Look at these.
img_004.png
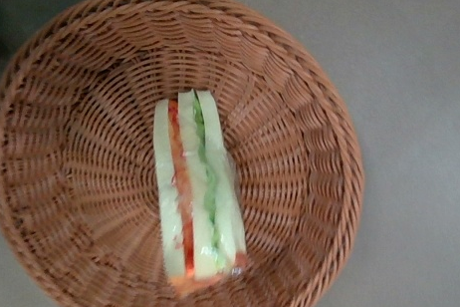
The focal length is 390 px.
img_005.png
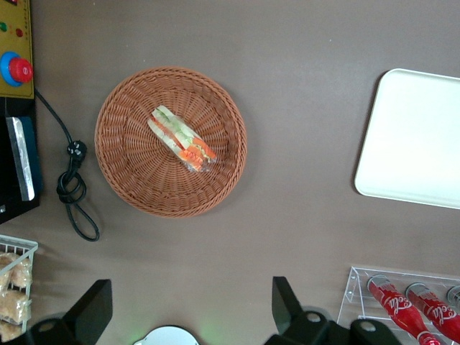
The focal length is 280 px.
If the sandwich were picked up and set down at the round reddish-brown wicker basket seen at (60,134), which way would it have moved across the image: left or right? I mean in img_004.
left
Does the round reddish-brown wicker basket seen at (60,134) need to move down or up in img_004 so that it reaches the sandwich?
down
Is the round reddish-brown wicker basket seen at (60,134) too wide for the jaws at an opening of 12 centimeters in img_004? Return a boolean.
true
